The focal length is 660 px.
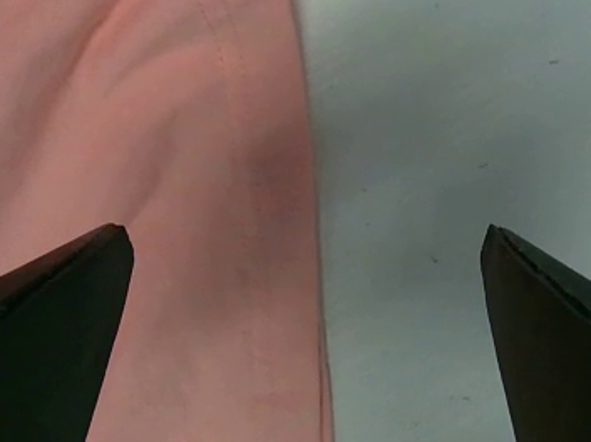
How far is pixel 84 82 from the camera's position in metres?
0.20

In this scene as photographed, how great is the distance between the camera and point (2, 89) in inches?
7.87

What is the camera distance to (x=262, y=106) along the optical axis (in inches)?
7.93

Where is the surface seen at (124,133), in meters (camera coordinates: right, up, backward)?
(-0.053, 0.028, -0.208)

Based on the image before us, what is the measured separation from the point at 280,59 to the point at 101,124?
6.1 cm

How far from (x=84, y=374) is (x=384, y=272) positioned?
4.79 inches

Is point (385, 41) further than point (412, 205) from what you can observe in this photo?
No

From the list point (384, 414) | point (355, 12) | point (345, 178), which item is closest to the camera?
point (355, 12)

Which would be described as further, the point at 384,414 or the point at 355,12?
the point at 384,414

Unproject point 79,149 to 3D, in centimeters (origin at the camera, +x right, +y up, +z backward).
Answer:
(-6.8, 2.3, -21.1)

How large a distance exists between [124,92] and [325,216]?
75mm

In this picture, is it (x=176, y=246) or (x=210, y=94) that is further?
(x=176, y=246)

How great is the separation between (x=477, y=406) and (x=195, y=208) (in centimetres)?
12.9

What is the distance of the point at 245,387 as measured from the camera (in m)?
0.24

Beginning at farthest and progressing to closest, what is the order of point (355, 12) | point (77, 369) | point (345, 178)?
point (345, 178) → point (355, 12) → point (77, 369)

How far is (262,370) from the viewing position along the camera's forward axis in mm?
242

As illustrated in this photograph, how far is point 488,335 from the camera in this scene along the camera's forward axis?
0.24 metres

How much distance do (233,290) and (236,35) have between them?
0.285 feet

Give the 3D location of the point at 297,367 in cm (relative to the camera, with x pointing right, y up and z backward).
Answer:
(0.1, -5.2, -24.1)

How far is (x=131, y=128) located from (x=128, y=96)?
10 mm

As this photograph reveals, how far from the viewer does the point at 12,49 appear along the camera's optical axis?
0.646ft

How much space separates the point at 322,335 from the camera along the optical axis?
23.7cm

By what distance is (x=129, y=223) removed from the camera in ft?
0.72
